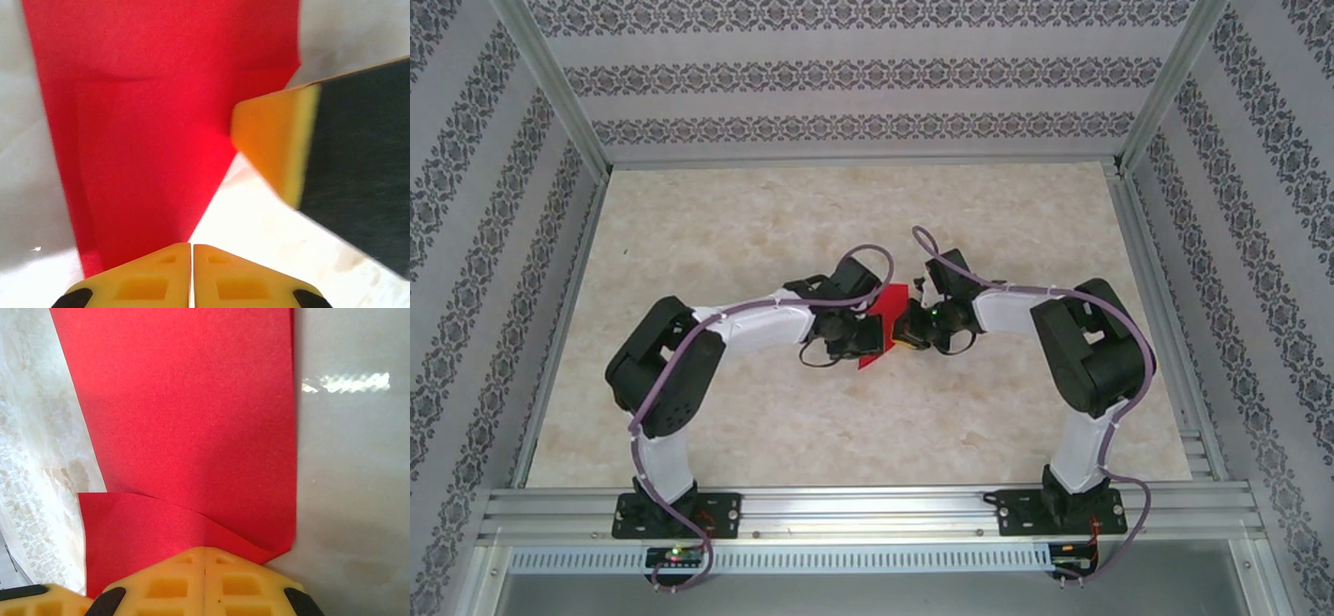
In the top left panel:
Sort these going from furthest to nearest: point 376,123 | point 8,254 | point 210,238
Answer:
point 210,238 → point 8,254 → point 376,123

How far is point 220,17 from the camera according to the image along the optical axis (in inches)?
3.99

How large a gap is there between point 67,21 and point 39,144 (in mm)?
36

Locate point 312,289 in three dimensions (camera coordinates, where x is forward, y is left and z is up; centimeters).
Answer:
(6.7, -2.3, -3.0)

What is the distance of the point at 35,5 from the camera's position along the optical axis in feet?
0.248

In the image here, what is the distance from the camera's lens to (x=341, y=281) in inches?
7.22

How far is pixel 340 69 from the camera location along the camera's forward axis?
0.441 feet

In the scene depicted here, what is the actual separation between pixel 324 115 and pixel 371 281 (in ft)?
0.583

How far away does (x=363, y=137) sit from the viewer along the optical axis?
6.7cm

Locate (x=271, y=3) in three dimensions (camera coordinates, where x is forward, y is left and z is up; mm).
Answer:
(109, -24, 55)

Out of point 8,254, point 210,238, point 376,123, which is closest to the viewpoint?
point 376,123

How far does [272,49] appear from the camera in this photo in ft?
0.377

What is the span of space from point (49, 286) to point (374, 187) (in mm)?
102

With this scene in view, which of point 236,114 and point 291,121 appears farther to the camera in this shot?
point 236,114

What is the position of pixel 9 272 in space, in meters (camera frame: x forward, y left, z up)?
(0.092, 0.062, -0.038)

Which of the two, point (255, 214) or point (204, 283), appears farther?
point (255, 214)

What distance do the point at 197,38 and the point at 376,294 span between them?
20.8cm

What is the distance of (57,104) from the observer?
8.5cm

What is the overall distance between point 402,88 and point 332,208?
0.031 meters

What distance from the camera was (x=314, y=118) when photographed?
7.2 centimetres

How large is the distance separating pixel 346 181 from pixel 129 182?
0.067 meters

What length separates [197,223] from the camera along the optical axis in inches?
4.75

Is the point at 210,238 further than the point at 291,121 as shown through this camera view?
Yes
